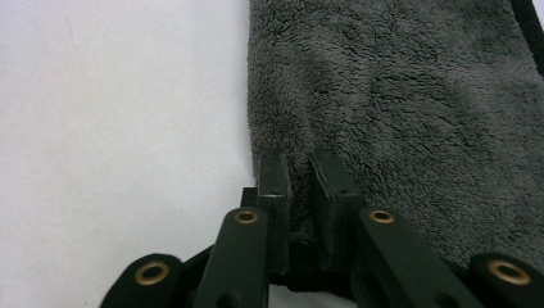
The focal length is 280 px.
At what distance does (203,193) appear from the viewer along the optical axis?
120 mm

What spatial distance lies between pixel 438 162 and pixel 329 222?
0.052m

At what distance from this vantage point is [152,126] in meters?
0.135

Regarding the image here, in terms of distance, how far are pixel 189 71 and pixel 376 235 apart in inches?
5.13

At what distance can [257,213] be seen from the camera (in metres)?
0.069

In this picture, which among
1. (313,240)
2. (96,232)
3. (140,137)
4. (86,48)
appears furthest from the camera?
(86,48)

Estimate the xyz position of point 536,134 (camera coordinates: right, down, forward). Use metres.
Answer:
(0.099, -0.007, 0.103)

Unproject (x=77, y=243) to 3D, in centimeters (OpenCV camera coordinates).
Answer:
(-7.5, 3.5, 10.8)

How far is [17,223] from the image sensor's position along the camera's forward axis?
0.110 m

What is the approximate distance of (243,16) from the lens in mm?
177

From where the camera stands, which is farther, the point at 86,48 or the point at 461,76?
the point at 86,48

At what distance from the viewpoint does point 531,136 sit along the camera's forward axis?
4.04 inches

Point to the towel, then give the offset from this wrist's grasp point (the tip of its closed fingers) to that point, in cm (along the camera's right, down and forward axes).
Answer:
(398,96), offset (4.2, -3.0, 0.0)

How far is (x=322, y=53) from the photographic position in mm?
122

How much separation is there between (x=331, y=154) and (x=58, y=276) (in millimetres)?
109

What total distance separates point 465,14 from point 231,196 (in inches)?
5.92

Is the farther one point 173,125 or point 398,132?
point 173,125

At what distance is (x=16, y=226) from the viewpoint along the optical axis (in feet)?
0.360
